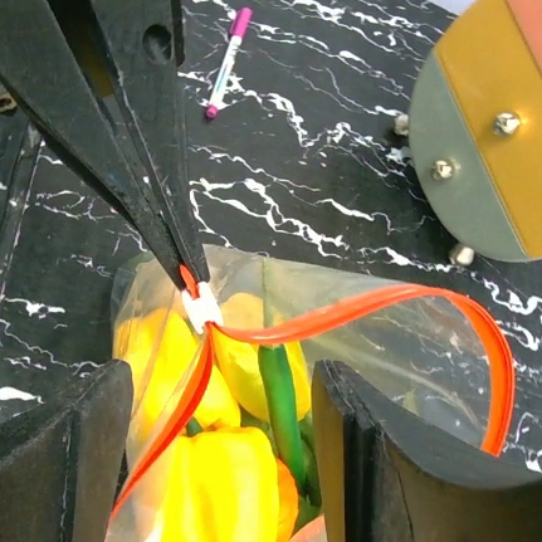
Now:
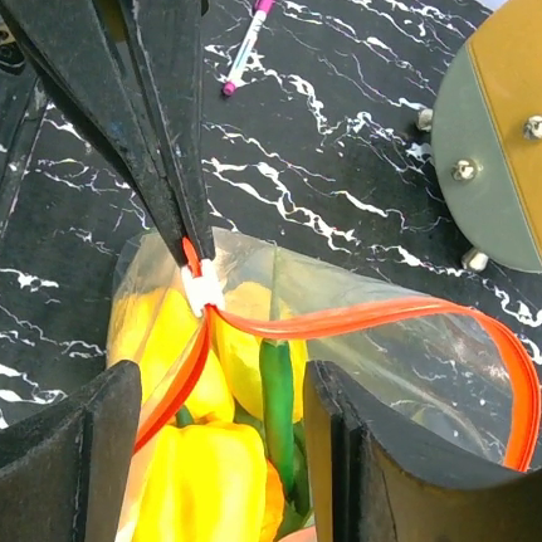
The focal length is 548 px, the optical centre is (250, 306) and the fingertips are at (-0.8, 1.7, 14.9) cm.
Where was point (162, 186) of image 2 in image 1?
[157, 222]
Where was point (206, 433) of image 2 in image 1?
[216, 439]
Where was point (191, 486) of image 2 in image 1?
[208, 489]
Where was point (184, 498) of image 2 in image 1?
[202, 502]
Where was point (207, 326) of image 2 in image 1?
[208, 341]
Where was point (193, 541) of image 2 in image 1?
[216, 541]
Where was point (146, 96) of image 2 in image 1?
[136, 147]
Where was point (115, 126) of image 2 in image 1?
[111, 175]
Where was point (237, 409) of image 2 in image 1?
[242, 413]
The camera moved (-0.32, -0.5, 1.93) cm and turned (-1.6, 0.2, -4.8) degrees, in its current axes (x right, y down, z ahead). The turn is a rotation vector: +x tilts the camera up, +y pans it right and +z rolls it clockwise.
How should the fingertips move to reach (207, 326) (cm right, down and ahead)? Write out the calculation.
Same point in image 1: (208, 341)
Lens distortion: small
Corrected for the turn = (208, 341) rotated by (1.6, -0.2, 4.8) degrees = (204, 322)
Shift in y = 322 − 326 = -4 px, too small to triangulate
Depth by eye ≈ 16.2 cm
Right of the camera = (x − centre x) × depth / focal length = (207 − 250) × 16.2 / 548 = -1.3 cm
Down from the camera = (y − centre y) × depth / focal length = (326 − 306) × 16.2 / 548 = 0.6 cm
Offset = (right, down, depth) − fingertips = (-1.3, 0.6, 16.2) − (-0.8, 1.7, 14.9) = (-0.5, -1.1, 1.3) cm
Is that point where the fingertips would close? no
